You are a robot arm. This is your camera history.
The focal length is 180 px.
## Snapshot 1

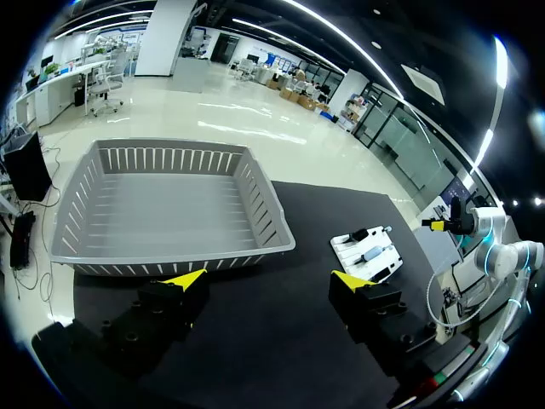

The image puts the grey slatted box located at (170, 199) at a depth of 0.3 m.
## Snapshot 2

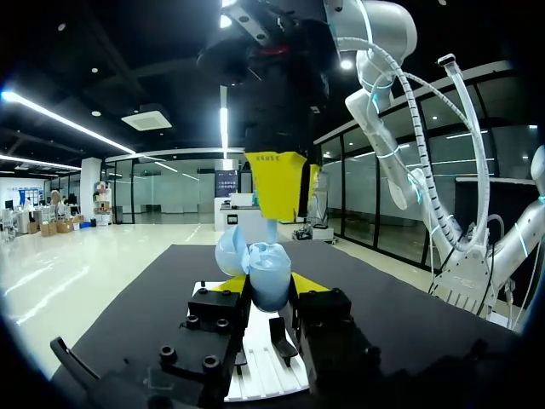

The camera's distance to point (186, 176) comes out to 4.7 m.
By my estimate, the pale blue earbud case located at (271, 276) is 0.1 m from the camera.
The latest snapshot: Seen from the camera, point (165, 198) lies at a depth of 4.5 m.
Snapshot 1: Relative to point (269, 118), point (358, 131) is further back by 2.5 m.
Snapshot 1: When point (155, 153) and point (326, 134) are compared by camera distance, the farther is point (326, 134).
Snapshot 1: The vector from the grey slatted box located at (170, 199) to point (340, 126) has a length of 6.2 m.
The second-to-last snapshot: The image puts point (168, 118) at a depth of 1.9 m.
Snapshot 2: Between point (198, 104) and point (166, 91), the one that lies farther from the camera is point (198, 104).
